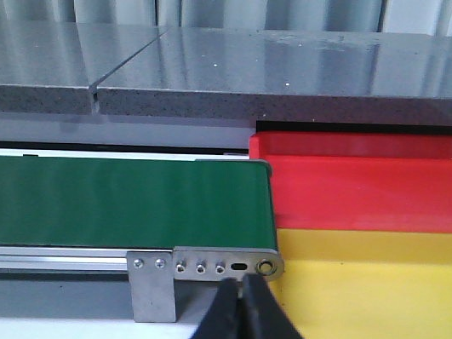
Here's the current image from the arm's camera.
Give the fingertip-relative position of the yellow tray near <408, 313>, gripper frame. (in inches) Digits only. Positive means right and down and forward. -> [5.2, 5.5, 7.5]
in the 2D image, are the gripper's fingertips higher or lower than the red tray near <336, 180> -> lower
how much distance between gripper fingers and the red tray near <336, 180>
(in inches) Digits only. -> 17.7
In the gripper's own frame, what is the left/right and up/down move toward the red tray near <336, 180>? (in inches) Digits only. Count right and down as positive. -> [4.7, 4.1]
